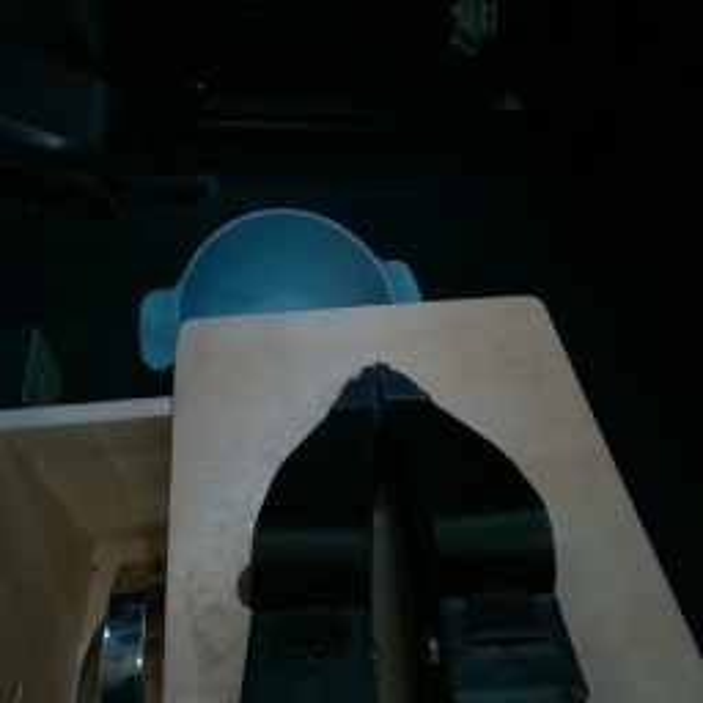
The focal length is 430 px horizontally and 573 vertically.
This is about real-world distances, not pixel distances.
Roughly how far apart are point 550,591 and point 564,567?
7.2 centimetres

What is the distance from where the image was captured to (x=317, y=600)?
72mm

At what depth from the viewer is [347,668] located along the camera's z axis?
6.6 centimetres

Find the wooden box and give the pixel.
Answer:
(509, 413)

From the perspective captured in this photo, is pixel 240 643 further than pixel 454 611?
Yes

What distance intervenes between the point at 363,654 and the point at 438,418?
4.8 cm

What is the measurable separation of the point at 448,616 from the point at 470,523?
0.039 feet

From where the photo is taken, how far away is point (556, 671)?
0.211ft

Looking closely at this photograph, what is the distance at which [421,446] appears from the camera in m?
0.09

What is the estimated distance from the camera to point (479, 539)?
7.2 cm

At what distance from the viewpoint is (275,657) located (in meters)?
0.07

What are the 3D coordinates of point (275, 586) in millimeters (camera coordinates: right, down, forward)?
(-13, 30, 72)

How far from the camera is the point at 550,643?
0.07m

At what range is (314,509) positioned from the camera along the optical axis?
7.7cm

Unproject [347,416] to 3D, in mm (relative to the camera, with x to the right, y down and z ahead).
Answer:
(-1, 12, 108)

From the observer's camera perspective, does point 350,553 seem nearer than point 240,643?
Yes

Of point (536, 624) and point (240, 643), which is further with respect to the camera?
point (240, 643)
